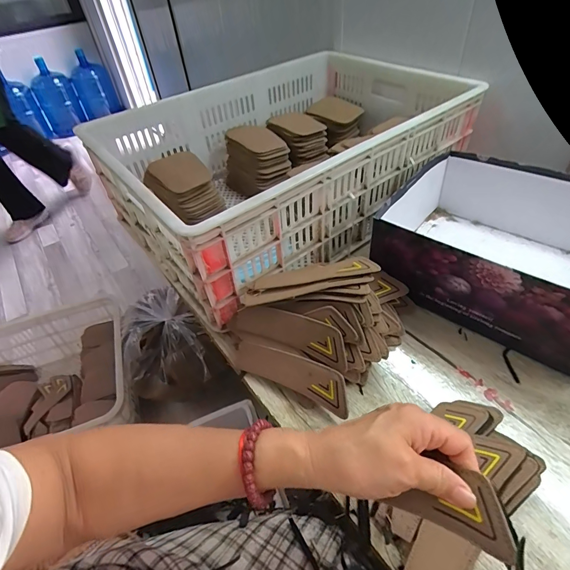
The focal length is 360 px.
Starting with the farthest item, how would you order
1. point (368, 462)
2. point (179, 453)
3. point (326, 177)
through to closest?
point (326, 177), point (179, 453), point (368, 462)

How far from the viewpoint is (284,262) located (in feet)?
1.717

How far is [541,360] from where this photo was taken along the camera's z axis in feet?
1.461

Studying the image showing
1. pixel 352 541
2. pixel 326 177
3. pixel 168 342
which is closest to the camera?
pixel 352 541

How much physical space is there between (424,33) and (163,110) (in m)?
0.776

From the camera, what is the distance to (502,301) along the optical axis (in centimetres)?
42.3

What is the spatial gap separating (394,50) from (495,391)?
0.997 meters

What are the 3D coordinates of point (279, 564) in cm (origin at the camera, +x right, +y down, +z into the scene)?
(-0.6, 26.1, 33.3)

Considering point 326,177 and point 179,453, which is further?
point 326,177

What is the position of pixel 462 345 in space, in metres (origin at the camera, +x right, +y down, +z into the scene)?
(0.237, 0.081, 0.474)

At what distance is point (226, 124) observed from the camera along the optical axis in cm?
80.8

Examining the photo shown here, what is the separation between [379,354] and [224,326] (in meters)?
0.217

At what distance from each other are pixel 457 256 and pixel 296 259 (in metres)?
0.217

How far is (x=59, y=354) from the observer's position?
121.1 centimetres

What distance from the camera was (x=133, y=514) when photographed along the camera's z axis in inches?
10.23

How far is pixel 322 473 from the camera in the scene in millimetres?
235

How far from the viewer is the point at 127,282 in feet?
5.205

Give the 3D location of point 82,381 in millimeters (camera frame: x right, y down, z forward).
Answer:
(-603, 288, 1057)

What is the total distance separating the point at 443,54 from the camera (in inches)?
41.40

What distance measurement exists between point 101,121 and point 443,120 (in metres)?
0.607

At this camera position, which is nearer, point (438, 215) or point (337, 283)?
point (337, 283)

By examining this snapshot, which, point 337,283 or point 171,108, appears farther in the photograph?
point 171,108

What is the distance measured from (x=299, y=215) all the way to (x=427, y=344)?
24.5cm
